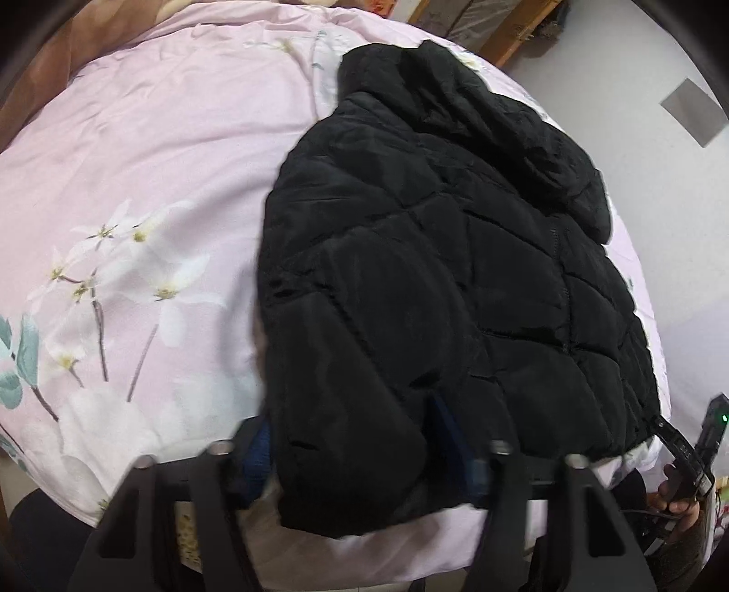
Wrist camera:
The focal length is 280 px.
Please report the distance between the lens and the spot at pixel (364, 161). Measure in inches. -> 6.0 inches.
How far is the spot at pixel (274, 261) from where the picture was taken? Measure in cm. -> 12.0 centimeters from the camera.
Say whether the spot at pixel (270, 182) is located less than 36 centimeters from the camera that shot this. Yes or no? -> yes
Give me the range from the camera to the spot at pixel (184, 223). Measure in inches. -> 5.4 inches.
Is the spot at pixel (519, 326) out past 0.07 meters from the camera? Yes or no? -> yes
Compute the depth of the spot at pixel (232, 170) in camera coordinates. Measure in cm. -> 16.9 centimeters.
